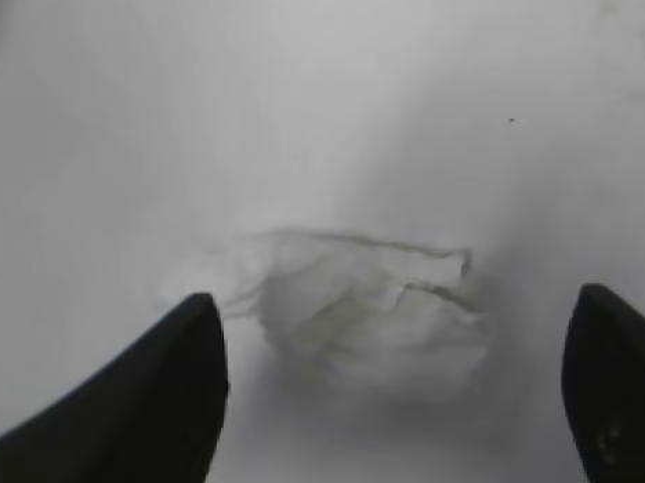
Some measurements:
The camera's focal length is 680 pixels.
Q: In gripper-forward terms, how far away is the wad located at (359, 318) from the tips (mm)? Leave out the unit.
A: 29
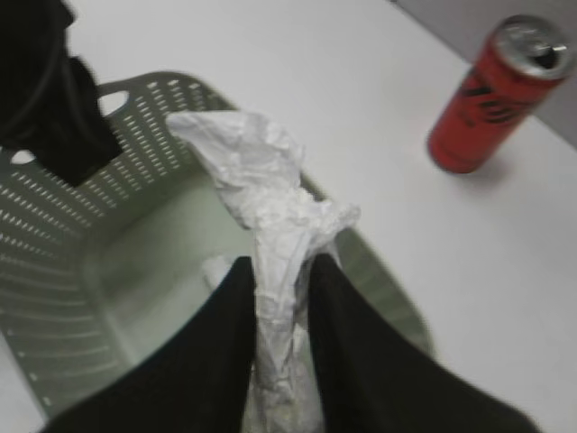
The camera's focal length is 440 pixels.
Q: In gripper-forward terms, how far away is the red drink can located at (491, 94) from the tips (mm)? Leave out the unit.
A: 218
